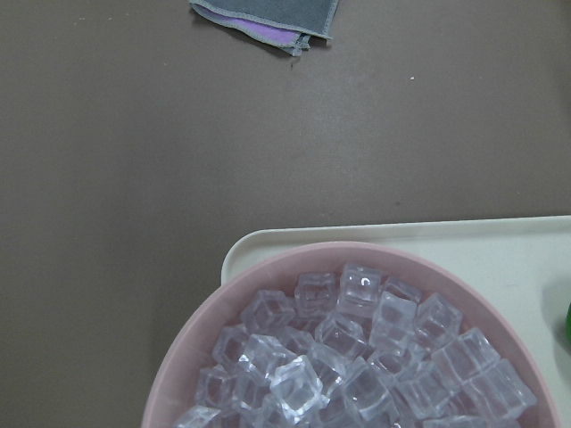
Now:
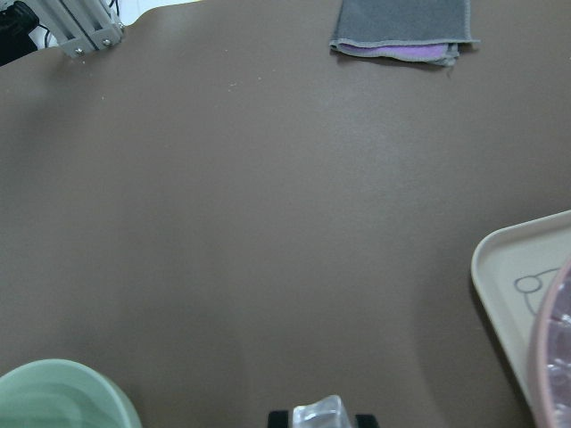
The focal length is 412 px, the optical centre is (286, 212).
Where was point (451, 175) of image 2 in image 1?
[254, 166]
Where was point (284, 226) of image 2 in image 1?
[78, 179]
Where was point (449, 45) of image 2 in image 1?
[301, 35]
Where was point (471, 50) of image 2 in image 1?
[324, 46]
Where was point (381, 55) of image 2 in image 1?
[234, 27]
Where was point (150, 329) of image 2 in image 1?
out of view
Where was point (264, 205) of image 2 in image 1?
[67, 153]
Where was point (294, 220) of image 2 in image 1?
[91, 175]
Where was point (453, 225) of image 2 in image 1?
[236, 214]
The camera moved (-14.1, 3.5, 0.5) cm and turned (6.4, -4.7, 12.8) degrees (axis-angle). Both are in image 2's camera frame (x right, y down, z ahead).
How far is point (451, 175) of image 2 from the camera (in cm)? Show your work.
In image 1: (254, 166)
Lens distortion: small
With the camera's turn undone = (254, 166) rotated by (-6.4, 4.7, -12.8) degrees = (283, 216)
Shift in x = 283 − 451 = -168 px
Pixels from centre = 283 − 286 = -3 px
Depth = (focal length × move right − pixels from centre × move ahead) ÷ shift = (412 × (-14.1) − (-3) × 0.5) ÷ (-168) = (-5809.2 − (-1.5)) ÷ (-168) = -5807.7 ÷ (-168) = 34.6 cm
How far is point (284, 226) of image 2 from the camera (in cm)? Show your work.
In image 1: (78, 179)
Lens distortion: small
With the camera's turn undone = (78, 179) rotated by (-6.4, 4.7, -12.8) degrees = (121, 267)
Shift in x = 121 − 284 = -163 px
Pixels from centre = 121 − 286 = -165 px
Depth = (focal length × move right − pixels from centre × move ahead) ÷ shift = (412 × (-14.1) − (-165) × 0.5) ÷ (-163) = (-5809.2 − (-82.5)) ÷ (-163) = -5726.7 ÷ (-163) = 35.1 cm
